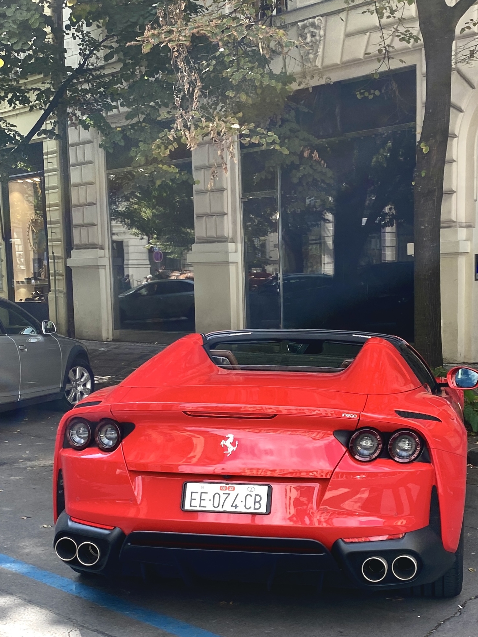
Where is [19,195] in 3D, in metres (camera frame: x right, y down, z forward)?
(-5.31, -2.96, 26.79)

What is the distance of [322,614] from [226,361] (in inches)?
60.8

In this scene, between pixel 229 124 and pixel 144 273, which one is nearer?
pixel 229 124

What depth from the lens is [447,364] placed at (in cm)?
1594

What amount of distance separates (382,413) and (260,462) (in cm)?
58

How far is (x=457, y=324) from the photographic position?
16356 millimetres

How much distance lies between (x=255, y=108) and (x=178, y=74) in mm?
3359

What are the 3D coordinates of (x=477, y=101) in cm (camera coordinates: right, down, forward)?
(358, -324, 1643)

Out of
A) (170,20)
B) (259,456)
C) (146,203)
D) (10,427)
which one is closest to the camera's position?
(259,456)

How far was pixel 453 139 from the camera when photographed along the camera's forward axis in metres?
16.4

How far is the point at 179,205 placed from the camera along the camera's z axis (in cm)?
2151

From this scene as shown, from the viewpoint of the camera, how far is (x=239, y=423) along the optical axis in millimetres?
4685

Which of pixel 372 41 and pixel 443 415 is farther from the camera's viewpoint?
pixel 372 41

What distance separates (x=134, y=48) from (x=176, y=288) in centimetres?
613

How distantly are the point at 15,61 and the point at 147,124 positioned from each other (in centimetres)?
258

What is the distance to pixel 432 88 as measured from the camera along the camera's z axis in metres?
10.8

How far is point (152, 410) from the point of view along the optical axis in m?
4.81

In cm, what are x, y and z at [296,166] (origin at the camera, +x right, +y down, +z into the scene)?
(100, -262, 1906)

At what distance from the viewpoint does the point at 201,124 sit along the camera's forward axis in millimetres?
11885

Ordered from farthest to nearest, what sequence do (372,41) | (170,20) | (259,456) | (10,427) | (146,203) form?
(146,203) → (372,41) → (170,20) → (10,427) → (259,456)

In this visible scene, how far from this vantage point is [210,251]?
67.2ft

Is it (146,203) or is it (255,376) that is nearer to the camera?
(255,376)

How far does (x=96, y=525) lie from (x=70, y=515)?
0.20 meters
